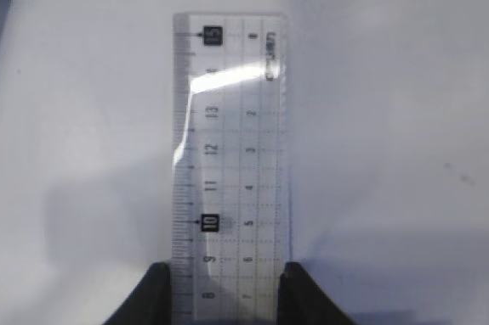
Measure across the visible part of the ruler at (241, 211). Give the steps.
Real size ≈ 3.2 cm
Edge pixels: (173, 210), (287, 212)
Apparent size = sqrt((287 - 173)^2 + (212 - 210)^2) = 114 px
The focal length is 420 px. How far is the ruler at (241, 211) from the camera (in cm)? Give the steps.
Depth = focal length * real size / apparent size = 420 * 3.2 / 114 = 11.8 cm
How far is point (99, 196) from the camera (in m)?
0.119
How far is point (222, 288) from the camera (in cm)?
11.5
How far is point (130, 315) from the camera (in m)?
0.088
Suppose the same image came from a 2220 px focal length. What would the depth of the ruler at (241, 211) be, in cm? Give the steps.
Depth = focal length * real size / apparent size = 2220 * 3.2 / 114 = 62.3 cm
